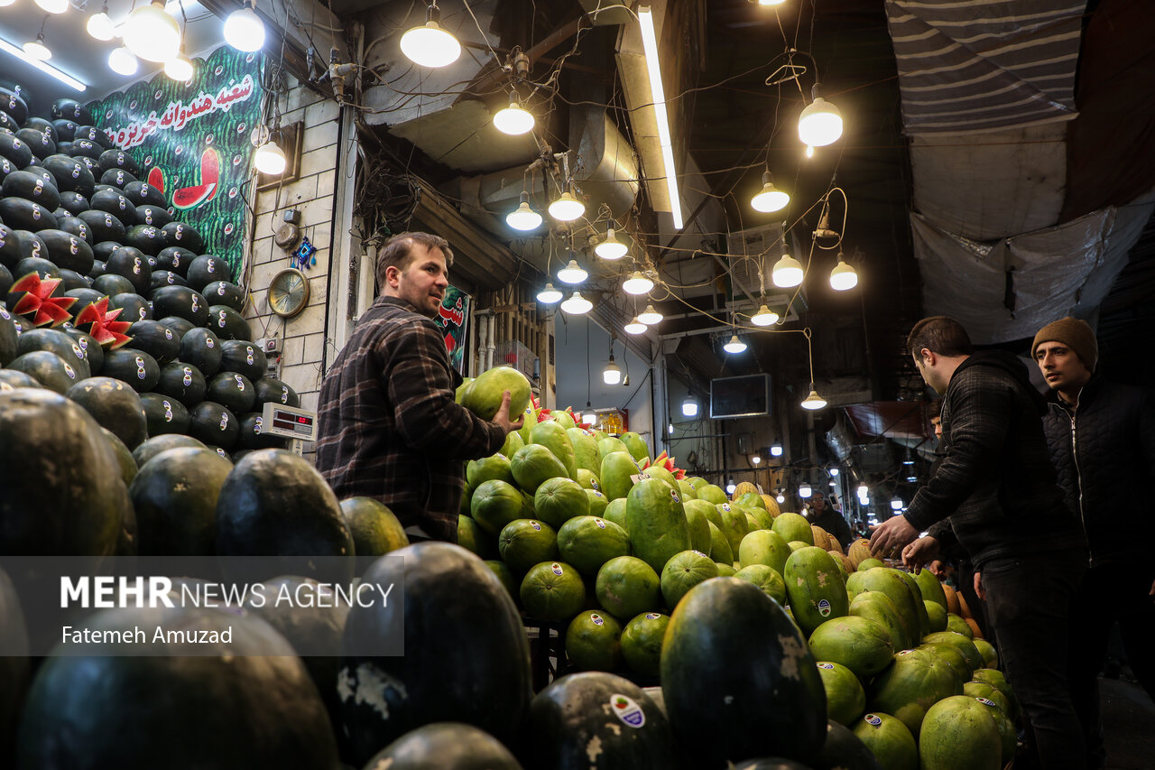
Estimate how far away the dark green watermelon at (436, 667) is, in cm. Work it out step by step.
Endpoints: (467, 551), (353, 762)
Physical size ≈ 24.3 cm
Size in pixels = √((467 − 353)² + (762 − 551)²) = 240 px
Focal length ≈ 680 px
Depth = focal length × physical size ÷ size in pixels = 680 × 24.3 ÷ 240 = 68.8 cm
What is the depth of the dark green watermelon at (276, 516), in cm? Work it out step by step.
Endpoints: (214, 542), (353, 542)
Physical size ≈ 16.6 cm
Size in pixels = 353 − 214 = 139 px
Depth = focal length × physical size ÷ size in pixels = 680 × 16.6 ÷ 139 = 81.2 cm
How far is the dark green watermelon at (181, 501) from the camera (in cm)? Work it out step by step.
Endpoints: (181, 447), (181, 555)
Physical size ≈ 13.1 cm
Size in pixels = 555 − 447 = 108 px
Depth = focal length × physical size ÷ size in pixels = 680 × 13.1 ÷ 108 = 82.5 cm
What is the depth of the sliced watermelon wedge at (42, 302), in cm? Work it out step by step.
Endpoints: (10, 304), (72, 304)
Physical size ≈ 21.7 cm
Size in pixels = 72 − 10 = 62 px
Depth = focal length × physical size ÷ size in pixels = 680 × 21.7 ÷ 62 = 238.0 cm
